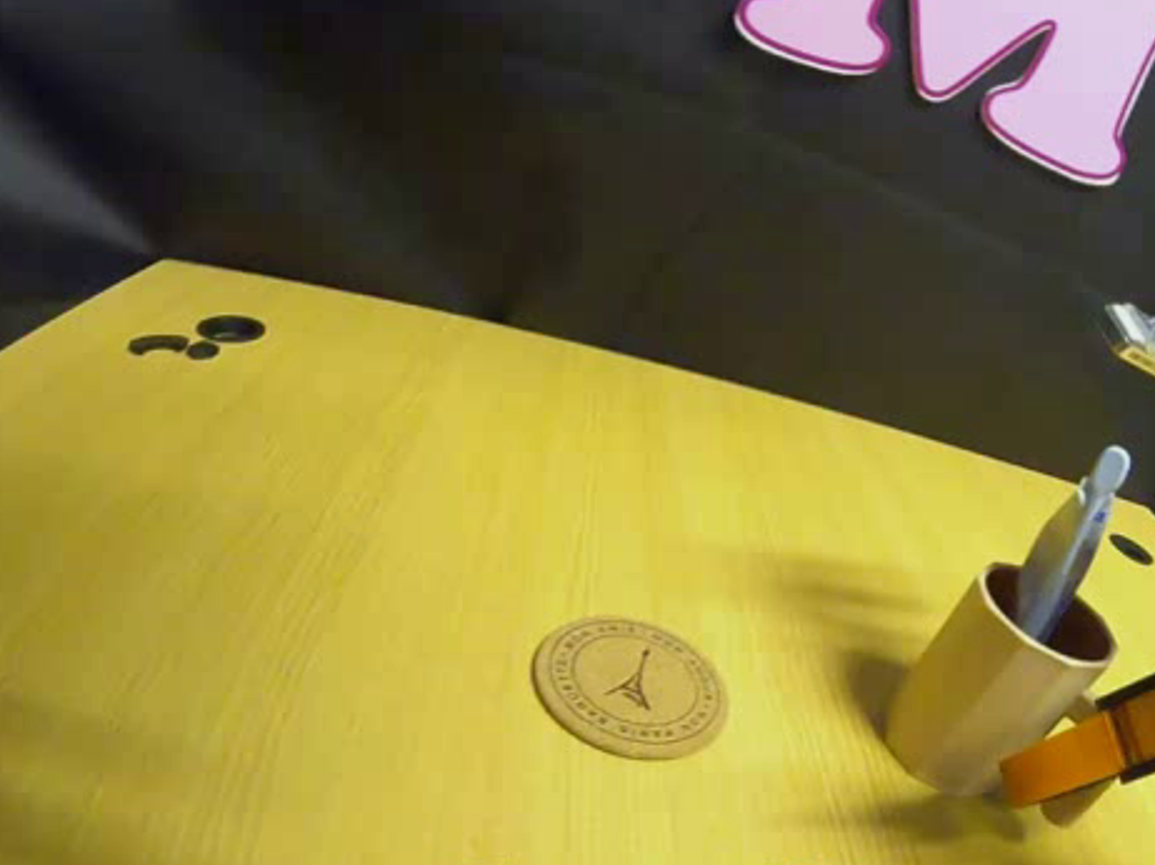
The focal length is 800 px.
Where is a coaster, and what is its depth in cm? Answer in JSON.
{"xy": [623, 678], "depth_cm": 36.1}
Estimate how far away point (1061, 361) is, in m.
0.70
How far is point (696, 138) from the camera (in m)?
0.55
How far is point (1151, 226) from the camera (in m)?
0.59
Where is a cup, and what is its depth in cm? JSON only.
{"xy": [991, 691], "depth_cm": 32.3}
